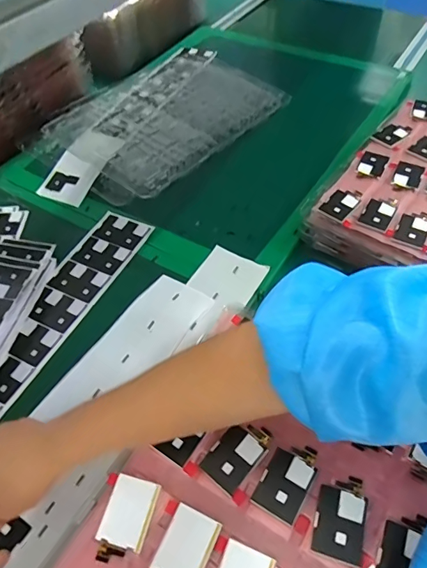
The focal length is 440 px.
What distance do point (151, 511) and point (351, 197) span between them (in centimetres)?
41.3

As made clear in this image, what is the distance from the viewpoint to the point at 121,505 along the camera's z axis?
33.3 centimetres

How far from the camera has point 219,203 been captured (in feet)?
2.10

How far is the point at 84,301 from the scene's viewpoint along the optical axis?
53.6cm

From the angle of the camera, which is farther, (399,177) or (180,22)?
(180,22)

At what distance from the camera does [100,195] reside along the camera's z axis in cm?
64.5

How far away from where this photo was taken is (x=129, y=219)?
2.020 ft

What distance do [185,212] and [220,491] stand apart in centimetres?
38.1

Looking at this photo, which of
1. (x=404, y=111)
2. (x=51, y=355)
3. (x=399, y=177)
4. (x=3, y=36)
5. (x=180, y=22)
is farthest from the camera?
(x=180, y=22)

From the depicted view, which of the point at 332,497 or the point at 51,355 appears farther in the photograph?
the point at 51,355

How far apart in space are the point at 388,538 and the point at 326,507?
46 mm

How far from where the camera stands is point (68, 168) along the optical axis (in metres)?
0.67

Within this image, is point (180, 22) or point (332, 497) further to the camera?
point (180, 22)

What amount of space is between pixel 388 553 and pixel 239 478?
113 mm

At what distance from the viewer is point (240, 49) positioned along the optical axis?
894mm

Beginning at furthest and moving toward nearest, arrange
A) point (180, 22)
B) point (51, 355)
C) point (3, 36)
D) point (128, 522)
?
point (180, 22)
point (51, 355)
point (128, 522)
point (3, 36)

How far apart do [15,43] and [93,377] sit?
0.34 m

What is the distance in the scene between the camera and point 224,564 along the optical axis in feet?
1.01

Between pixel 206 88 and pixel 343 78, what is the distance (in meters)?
0.28

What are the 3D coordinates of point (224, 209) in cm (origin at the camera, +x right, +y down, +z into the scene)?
(1.6, -10.6, 62.9)

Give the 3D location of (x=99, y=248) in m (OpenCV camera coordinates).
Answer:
(-0.152, -0.047, 0.587)

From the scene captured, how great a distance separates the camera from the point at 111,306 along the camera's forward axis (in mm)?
526

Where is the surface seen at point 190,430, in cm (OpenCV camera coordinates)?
(-1.7, 11.0, 33.1)
